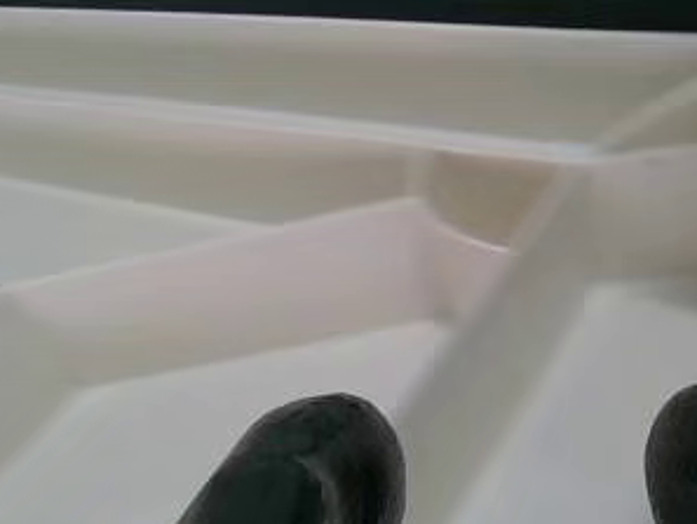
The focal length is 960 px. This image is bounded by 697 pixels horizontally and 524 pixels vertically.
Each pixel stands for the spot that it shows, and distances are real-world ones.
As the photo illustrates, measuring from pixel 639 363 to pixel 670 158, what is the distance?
37 millimetres

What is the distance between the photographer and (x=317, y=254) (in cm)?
18.1

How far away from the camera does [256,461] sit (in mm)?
77

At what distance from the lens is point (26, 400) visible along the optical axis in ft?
0.612

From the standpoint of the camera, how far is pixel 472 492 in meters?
0.144

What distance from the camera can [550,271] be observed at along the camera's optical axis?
166 mm

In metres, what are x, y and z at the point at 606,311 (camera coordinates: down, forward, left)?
(0.009, 0.168, -0.046)

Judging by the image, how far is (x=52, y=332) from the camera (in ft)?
0.633

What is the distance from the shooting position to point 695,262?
16.9cm

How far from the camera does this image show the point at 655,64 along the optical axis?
0.184 m

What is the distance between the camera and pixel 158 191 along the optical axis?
237 mm

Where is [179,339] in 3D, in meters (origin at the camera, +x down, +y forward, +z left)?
(0.015, 0.189, 0.033)

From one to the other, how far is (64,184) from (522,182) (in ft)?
0.423

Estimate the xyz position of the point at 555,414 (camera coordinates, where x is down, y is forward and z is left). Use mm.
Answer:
(25, 151, -33)

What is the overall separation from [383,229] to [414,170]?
2.4 cm
